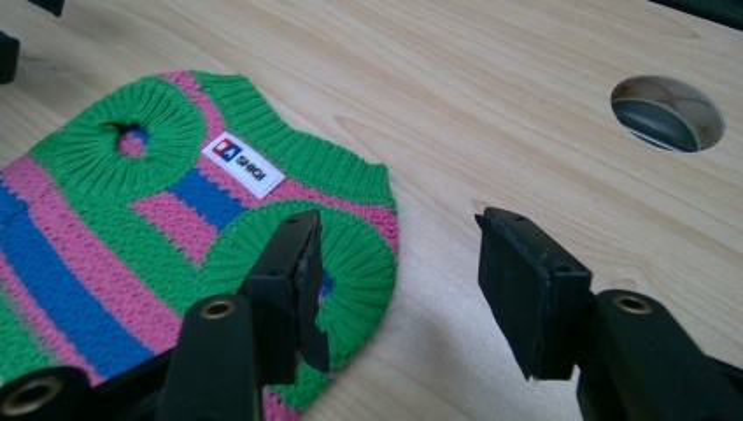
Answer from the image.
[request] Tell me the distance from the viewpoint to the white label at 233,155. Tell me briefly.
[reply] Maybe 6.4 inches.
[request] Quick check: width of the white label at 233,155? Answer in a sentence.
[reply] My estimate is 0.5 inches.
